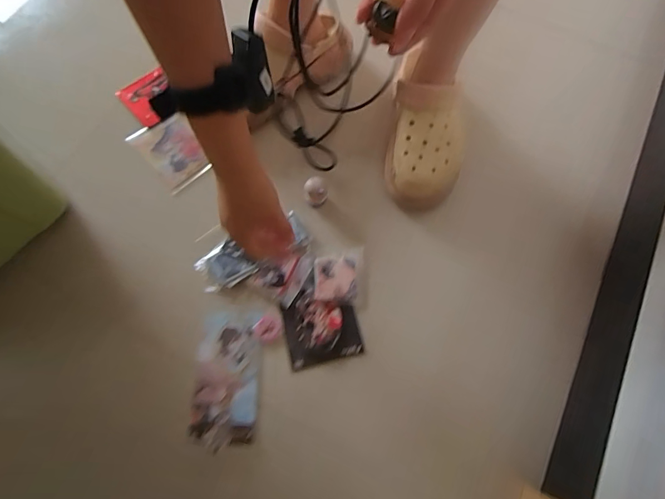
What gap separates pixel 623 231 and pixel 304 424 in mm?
589

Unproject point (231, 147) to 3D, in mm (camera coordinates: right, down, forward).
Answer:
(-89, -90, 347)

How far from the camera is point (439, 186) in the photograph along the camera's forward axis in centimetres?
55.1

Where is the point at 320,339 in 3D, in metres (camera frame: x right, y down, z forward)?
(-0.015, 0.118, 0.515)

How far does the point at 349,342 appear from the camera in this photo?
524 millimetres

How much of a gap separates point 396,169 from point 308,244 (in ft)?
0.542

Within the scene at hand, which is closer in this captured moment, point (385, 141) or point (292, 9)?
point (292, 9)

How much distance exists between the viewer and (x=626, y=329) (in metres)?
0.446

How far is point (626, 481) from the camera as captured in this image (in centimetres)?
35.7

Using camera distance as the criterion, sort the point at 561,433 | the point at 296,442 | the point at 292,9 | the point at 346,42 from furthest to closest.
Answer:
the point at 296,442, the point at 346,42, the point at 561,433, the point at 292,9

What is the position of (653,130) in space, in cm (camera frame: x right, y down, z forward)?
(49.4, -18.3, 60.6)

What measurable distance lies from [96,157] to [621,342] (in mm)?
799

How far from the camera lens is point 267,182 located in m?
0.391

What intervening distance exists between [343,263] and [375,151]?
0.226 metres

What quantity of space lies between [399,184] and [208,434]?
40.8 cm

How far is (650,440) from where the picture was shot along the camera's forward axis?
1.149ft

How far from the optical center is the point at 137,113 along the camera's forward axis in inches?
25.01

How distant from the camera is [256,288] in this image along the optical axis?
1.756ft

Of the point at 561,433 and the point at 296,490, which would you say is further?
the point at 296,490

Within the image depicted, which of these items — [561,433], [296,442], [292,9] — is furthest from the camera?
[296,442]

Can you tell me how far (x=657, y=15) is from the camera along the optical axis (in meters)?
1.018

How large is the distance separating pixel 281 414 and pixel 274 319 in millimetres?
273
